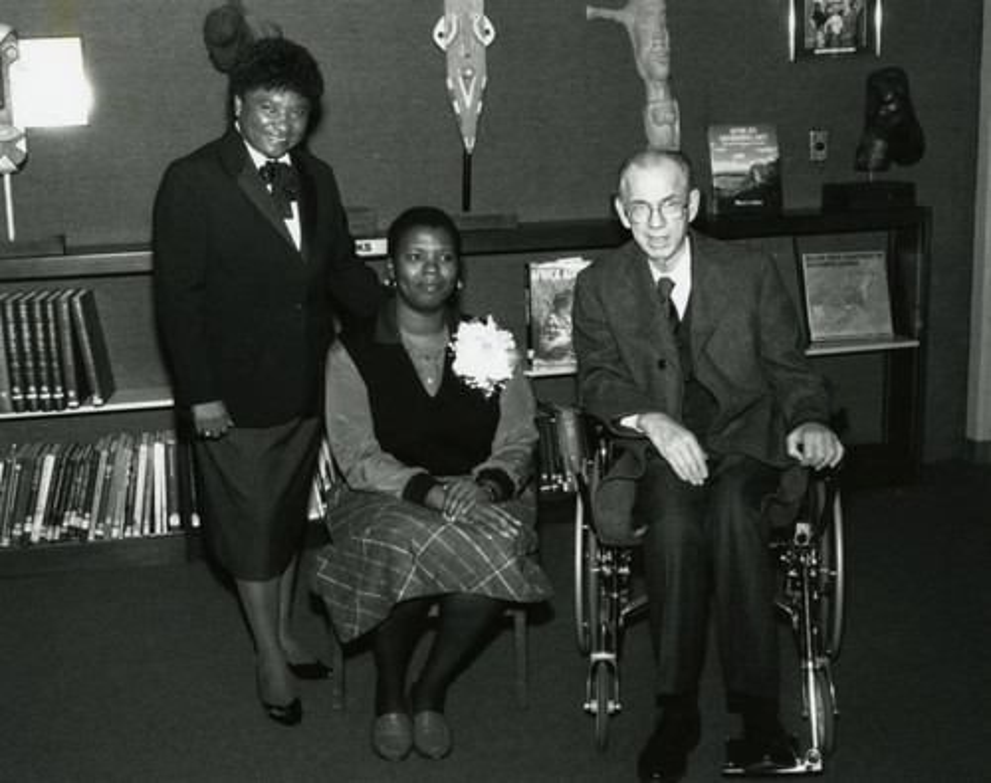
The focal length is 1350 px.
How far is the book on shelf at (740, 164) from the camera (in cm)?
468.0
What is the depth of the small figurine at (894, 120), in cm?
482.8
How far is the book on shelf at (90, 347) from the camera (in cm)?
429.3
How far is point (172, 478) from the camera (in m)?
4.367
